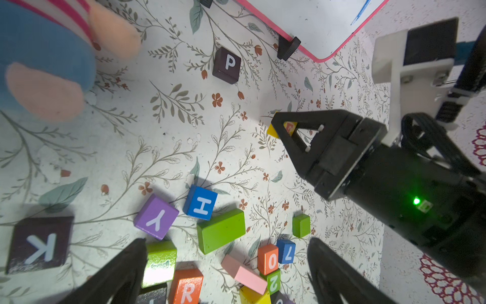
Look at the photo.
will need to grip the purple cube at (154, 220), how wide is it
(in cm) 3.1cm
